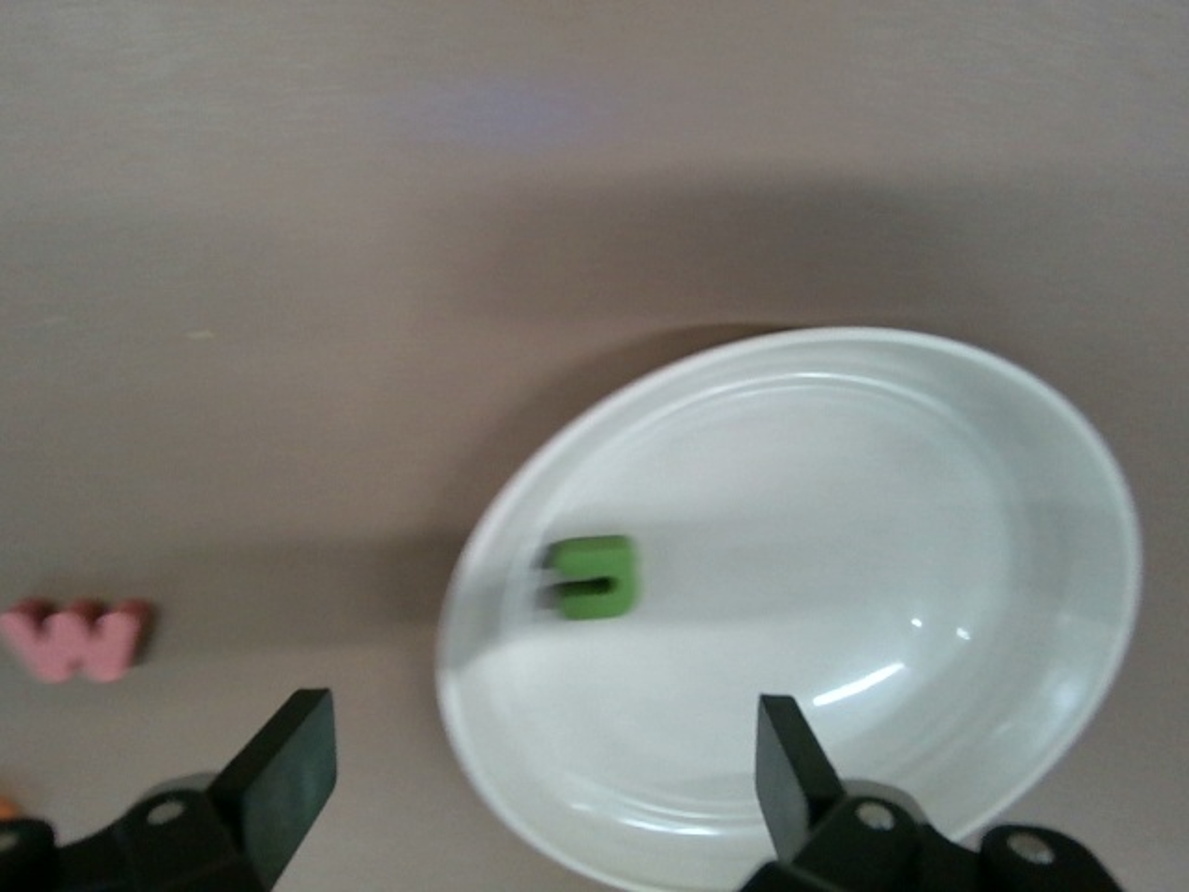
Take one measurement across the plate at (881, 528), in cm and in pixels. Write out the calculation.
True size: about 19.4 cm
Edges: (439, 683), (1136, 522)
Apparent size = sqrt((1136 - 439)^2 + (683 - 522)^2) = 715 px
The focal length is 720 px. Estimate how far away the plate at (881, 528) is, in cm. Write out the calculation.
Distance from the camera = focal length * true size / apparent size = 720 * 19.4 / 715 = 19.5 cm
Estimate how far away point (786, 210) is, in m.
0.18
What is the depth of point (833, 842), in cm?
9.9
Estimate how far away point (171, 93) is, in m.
0.16
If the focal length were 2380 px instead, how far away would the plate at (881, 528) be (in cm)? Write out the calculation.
Distance from the camera = focal length * true size / apparent size = 2380 * 19.4 / 715 = 64.6 cm
